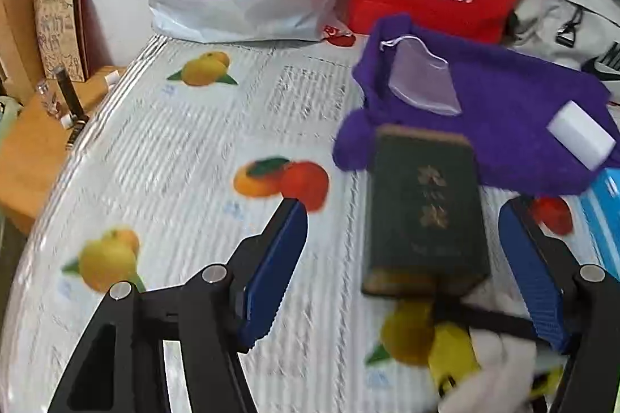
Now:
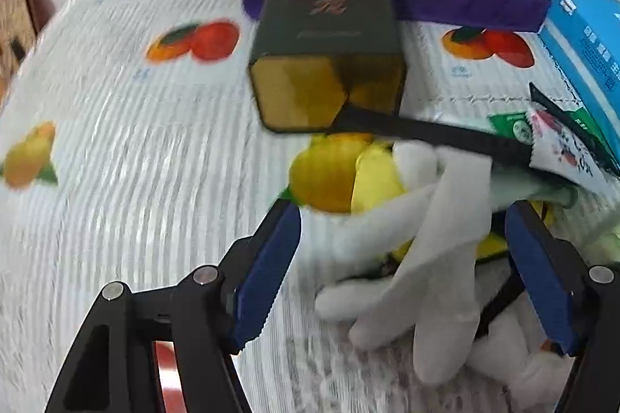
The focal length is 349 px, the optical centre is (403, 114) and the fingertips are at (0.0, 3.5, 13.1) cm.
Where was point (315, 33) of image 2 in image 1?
[425, 249]
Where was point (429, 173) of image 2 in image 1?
[497, 360]
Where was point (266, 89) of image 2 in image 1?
[371, 277]
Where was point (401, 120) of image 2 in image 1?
[478, 310]
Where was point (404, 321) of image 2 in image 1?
out of view
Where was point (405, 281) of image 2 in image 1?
out of view
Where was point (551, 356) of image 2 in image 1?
out of view
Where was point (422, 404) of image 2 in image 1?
out of view
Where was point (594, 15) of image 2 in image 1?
out of view
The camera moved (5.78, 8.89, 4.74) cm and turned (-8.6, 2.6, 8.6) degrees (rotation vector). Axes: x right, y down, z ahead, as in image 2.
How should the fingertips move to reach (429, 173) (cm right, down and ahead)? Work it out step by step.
Same point in image 1: (497, 360)
Lens distortion: too large to triangulate
Estimated depth ~ 14.7 cm
Right of the camera = (x - centre x) * depth / focal length = (429 - 403) * 14.7 / 349 = 1.1 cm
Down from the camera = (y - centre y) * depth / focal length = (173 - 114) * 14.7 / 349 = 2.5 cm
From the fingertips = (right, down, depth) - fingertips = (1.1, 2.5, 14.7) - (0.0, 3.5, 13.1) = (1.1, -1.0, 1.6) cm
Between the fingers? no
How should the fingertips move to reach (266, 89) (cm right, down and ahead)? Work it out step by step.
Same point in image 1: (371, 277)
Lens distortion: too large to triangulate
Estimated depth ~ 17.0 cm
Right of the camera ~ -7.0 cm
Down from the camera ~ -1.3 cm
From the fingertips = (right, down, depth) - fingertips = (-7.0, -1.3, 17.0) - (0.0, 3.5, 13.1) = (-7.0, -4.8, 3.9) cm
Between the fingers? no
